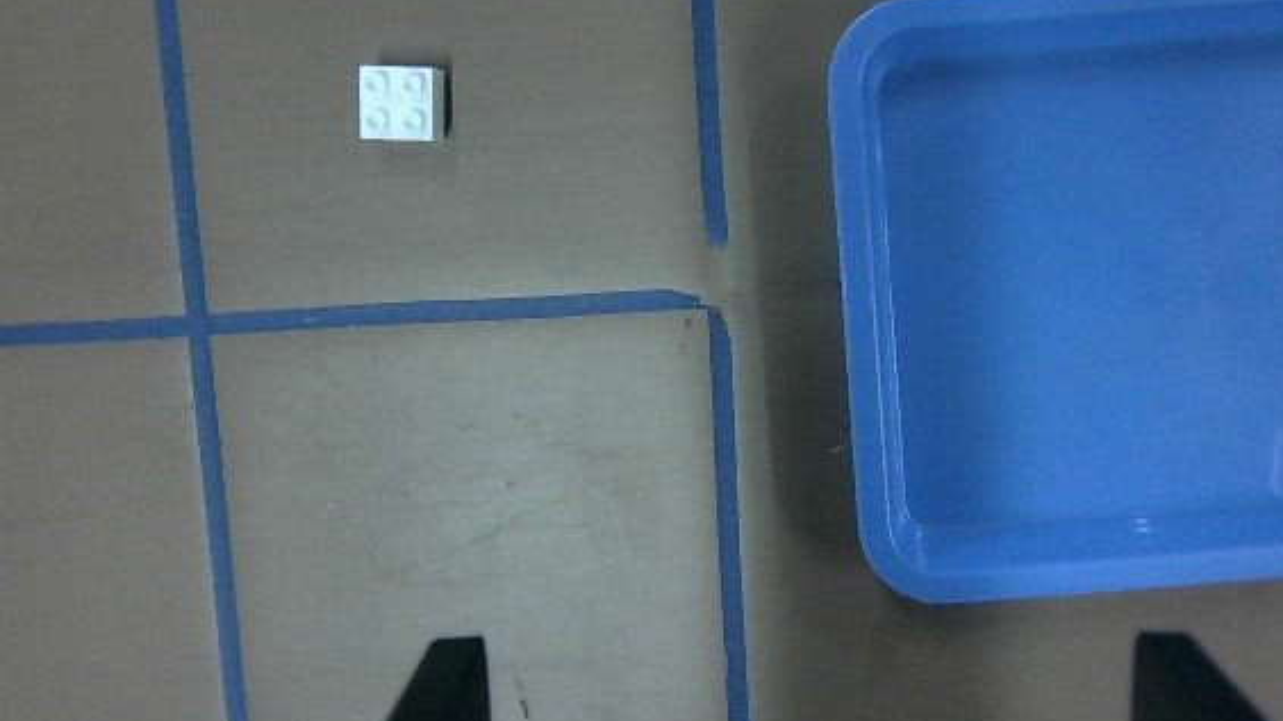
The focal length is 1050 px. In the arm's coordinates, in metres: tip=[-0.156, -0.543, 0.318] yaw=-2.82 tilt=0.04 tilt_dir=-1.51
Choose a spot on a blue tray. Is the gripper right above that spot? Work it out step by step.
Blue tray: pixel (1149, 208)
Spot straight below the gripper: (759, 342)
Error right in the image ≈ 0.179 m
Error up in the image ≈ 0.059 m
Image right, in the arm's axes = (cos(yaw), sin(yaw)) = (cos(-2.82), sin(-2.82)) = (-0.949, -0.316)
Image up, in the arm's axes = (-sin(yaw), cos(yaw)) = (0.316, -0.949)
Move = error right × image right + error up × image up = 0.179 × (-0.949, -0.316) + 0.059 × (0.316, -0.949) = (-0.151, -0.113) m
Target = tip + move = (-0.156, -0.543) + (-0.151, -0.113) = (-0.307, -0.656) m
Distance to move = √((-0.151)² + (-0.113)²) = 0.189 m
Lined up (within 0.02 m)? 0.189 ≥ 0.02, so no
